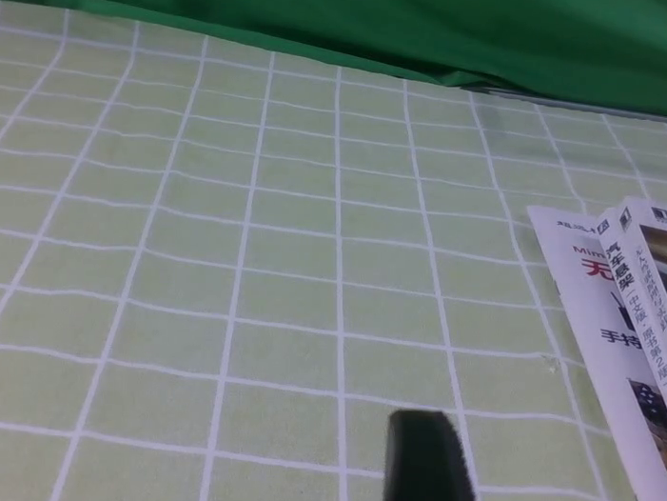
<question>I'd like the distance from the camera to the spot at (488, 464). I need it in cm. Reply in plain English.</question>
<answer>The camera sees the spot at (488, 464) at a depth of 31.5 centimeters.</answer>
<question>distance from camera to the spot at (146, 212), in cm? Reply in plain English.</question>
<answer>The spot at (146, 212) is at a depth of 41.4 centimeters.</answer>
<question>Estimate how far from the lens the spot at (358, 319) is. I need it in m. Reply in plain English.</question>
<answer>The estimated depth of the spot at (358, 319) from the camera is 0.374 meters.</answer>
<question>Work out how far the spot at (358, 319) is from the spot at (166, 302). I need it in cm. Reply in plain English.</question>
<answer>A straight line from the spot at (358, 319) to the spot at (166, 302) would be 8.3 centimeters long.</answer>
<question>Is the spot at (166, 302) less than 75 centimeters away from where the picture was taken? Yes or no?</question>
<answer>yes</answer>
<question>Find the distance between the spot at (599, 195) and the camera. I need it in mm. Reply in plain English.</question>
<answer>Looking through the camera, the spot at (599, 195) is about 508 millimeters away.</answer>
